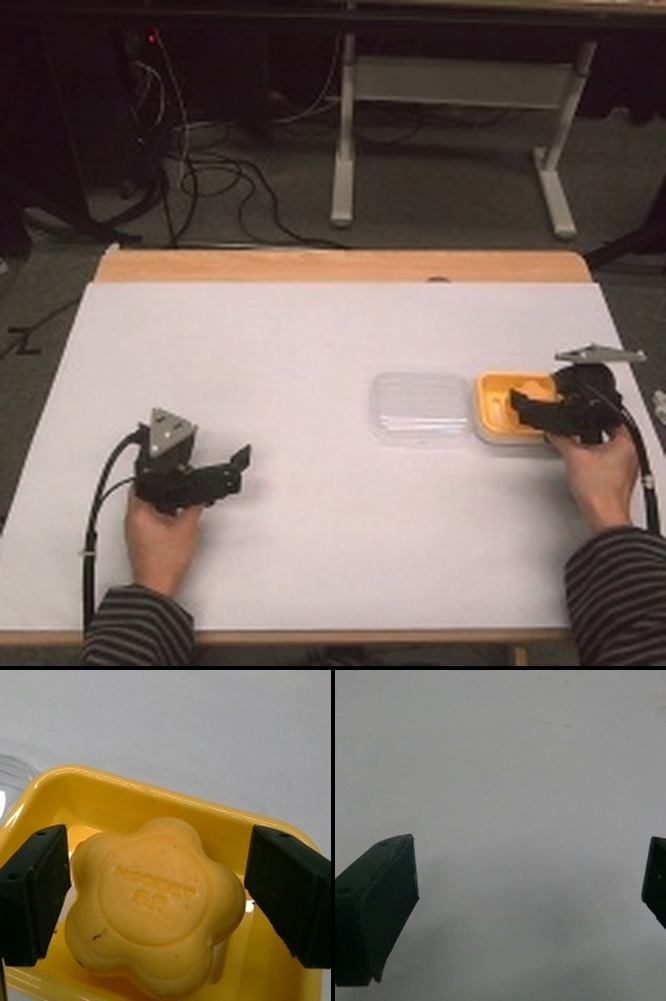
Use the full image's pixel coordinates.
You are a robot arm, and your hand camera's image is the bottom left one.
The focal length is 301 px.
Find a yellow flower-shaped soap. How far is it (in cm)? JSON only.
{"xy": [153, 903], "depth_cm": 9.7}
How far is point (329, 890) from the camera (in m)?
0.066
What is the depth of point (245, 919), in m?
0.132
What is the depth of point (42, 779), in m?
0.135
